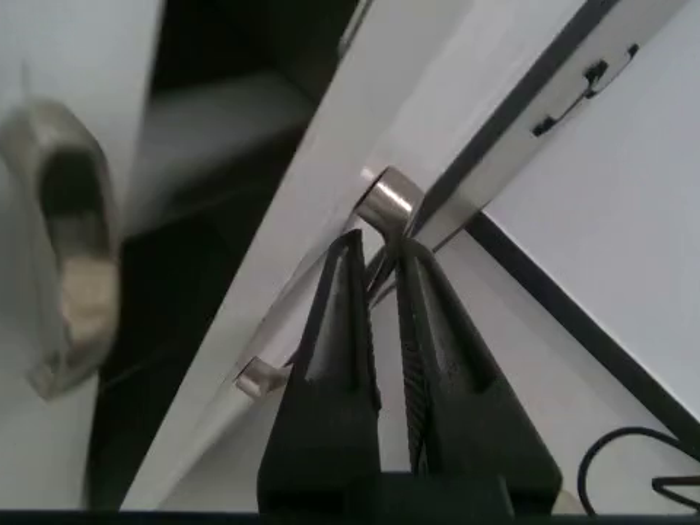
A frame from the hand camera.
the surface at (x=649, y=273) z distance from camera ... 46.4 inches
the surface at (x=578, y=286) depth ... 51.2 inches
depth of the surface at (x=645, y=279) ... 46.3 inches
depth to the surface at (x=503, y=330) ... 49.9 inches
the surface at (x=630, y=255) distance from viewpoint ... 46.9 inches
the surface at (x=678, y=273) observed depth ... 45.0 inches
